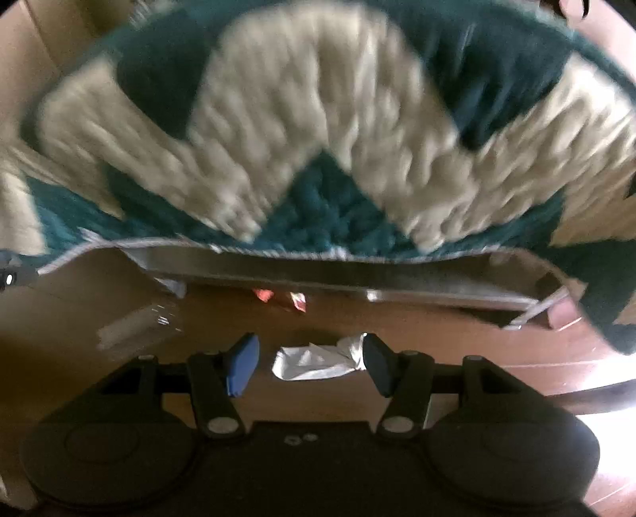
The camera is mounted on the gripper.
Is point column 339, row 56 less than 8 inches from the camera? -> yes
Which object, point column 233, row 190 or point column 525, row 128, has more distance to the camera? Use a full sentence. -> Of point column 233, row 190 and point column 525, row 128, the one sitting further away is point column 233, row 190.
Answer this for the image: point column 386, row 245 closer to the camera than point column 247, row 94? -> no
farther from camera: point column 276, row 111 or point column 274, row 391? Use a full sentence. -> In terms of distance to the camera, between point column 276, row 111 and point column 274, row 391 the larger belongs to point column 274, row 391.
Distance of point column 233, row 190 relative to point column 525, row 128? Use a full sentence. -> Measured in 3D, the distance from point column 525, row 128 to point column 233, row 190 is 6.7 inches.
I need the actual distance from point column 276, row 111 to point column 339, row 56, not the on-screen one. Use a full sentence. -> A straight line from point column 276, row 111 to point column 339, row 56 would be 1.6 inches long.
